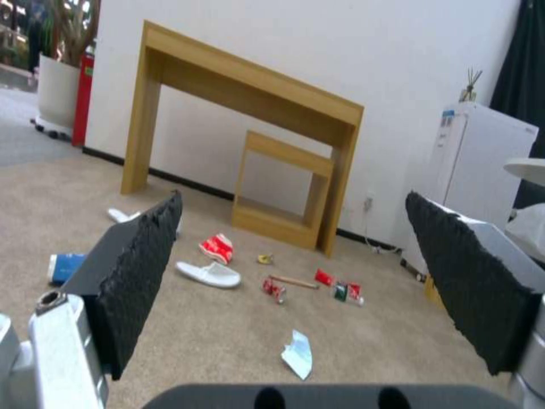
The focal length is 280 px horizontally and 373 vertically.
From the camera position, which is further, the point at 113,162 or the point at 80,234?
the point at 113,162

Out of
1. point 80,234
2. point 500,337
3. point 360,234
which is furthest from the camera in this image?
point 360,234

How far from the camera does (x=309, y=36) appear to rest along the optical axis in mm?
2162

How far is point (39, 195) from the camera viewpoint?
49.37 inches

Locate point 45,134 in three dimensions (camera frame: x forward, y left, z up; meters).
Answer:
(2.239, 1.890, 0.437)

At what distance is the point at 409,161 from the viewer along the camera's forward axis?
240.2 centimetres

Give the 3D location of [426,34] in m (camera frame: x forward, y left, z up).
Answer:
(2.249, -1.300, 1.075)

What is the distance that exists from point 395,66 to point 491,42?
2.934ft

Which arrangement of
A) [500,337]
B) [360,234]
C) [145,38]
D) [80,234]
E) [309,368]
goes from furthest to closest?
[360,234] → [145,38] → [80,234] → [309,368] → [500,337]

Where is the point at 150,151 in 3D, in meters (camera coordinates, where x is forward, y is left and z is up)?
(1.921, 0.867, 0.281)

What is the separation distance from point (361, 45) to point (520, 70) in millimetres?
1460

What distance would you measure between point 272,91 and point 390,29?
128.1cm

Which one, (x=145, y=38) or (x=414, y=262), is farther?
(x=414, y=262)

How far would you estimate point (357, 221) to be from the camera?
2439 mm

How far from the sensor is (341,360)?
0.90 metres

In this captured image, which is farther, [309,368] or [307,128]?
[307,128]

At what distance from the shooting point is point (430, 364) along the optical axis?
1.05 m

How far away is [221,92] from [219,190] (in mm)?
642

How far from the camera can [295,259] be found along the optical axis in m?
1.57

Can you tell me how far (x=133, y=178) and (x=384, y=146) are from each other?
1987mm

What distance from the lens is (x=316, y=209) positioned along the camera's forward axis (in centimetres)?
182.4

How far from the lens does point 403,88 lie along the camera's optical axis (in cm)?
229.8

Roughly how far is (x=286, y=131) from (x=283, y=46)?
0.51m
